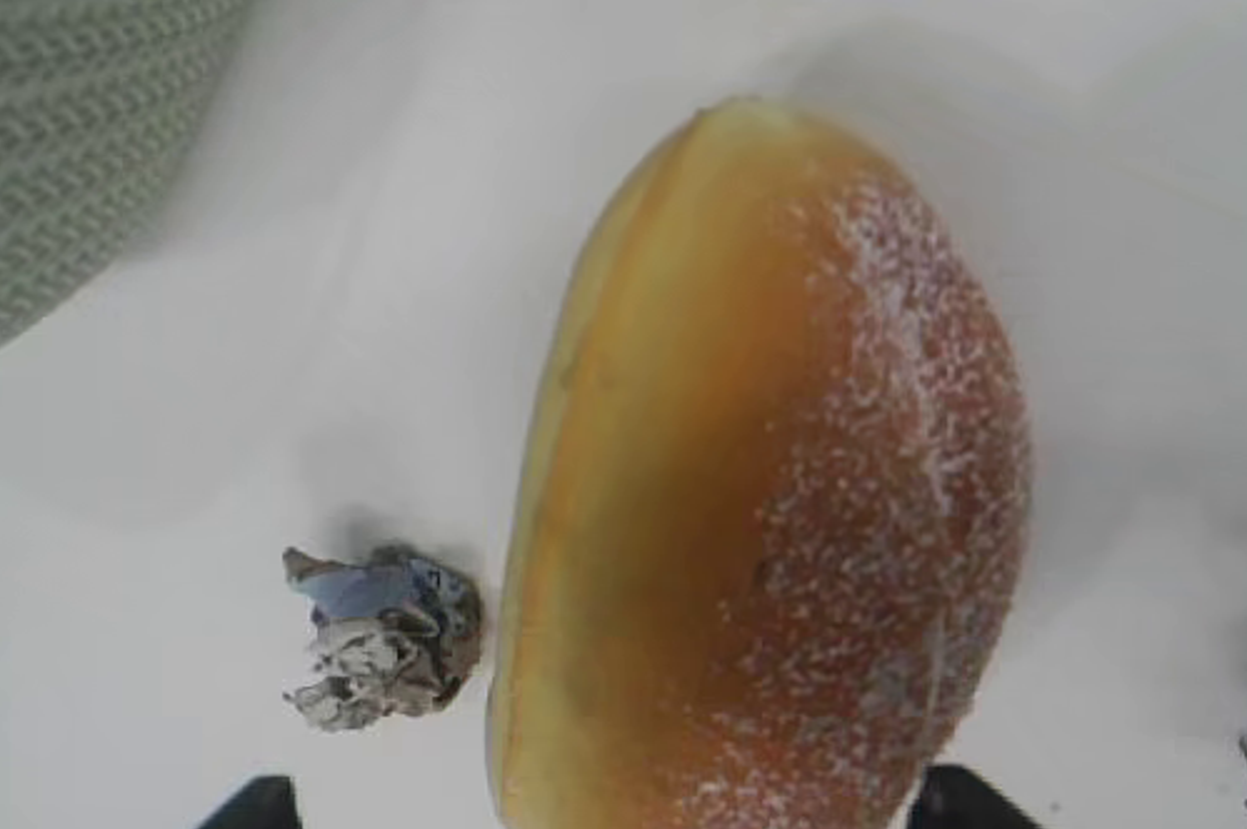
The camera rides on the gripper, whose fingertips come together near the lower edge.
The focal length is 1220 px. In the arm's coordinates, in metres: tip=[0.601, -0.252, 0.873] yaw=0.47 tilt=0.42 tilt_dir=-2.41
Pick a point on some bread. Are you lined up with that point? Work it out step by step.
Bread: pixel (765, 553)
Going straight down, the gripper lands at: (668, 686)
Gap right in the picture ≈ 0.009 m
Gap up in the picture ≈ 0.018 m
Picture right, in the arm's axes = (cos(yaw), sin(yaw)) = (cos(0.47), sin(0.47)) = (0.892, 0.453)
Picture up, in the arm's axes = (-sin(yaw), cos(yaw)) = (-0.453, 0.892)
Move = gap right × picture right + gap up × picture up = 0.009 × (0.892, 0.453) + 0.018 × (-0.453, 0.892) = (0.000, 0.020) m
Target = tip + move = (0.601, -0.252) + (0.000, 0.020) = (0.601, -0.232) m
Distance to move = √(0.000² + 0.020²) = 0.02000 m
Lined up (within 0.02 m)? 0.02000 ≥ 0.02, so no
